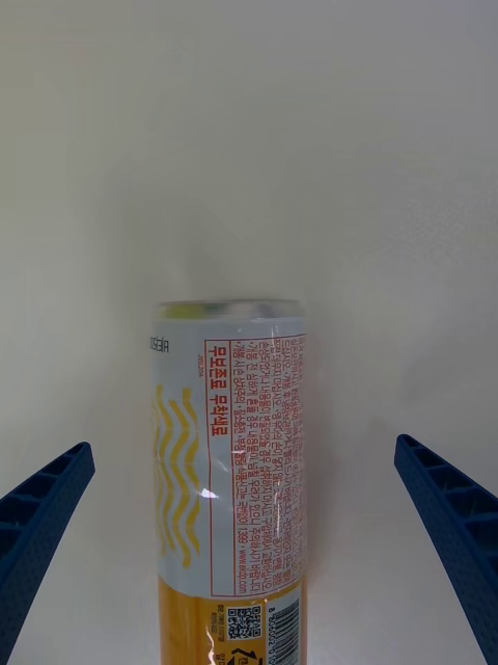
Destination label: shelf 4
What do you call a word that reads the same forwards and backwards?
A word that reads the same both ways is called a palindrome.
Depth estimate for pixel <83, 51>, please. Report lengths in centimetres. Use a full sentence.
Pixel <83, 51> appears at a camera distance of 16.0 centimetres.
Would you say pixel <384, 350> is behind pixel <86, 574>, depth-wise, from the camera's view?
No.
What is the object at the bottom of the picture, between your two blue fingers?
A drink can
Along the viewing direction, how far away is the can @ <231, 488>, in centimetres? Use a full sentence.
The estimated depth of the can @ <231, 488> from the camera is 11.9 centimetres.
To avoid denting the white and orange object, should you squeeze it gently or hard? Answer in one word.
Gently
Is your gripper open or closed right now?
My gripper is open.
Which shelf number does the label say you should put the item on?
Shelf 4
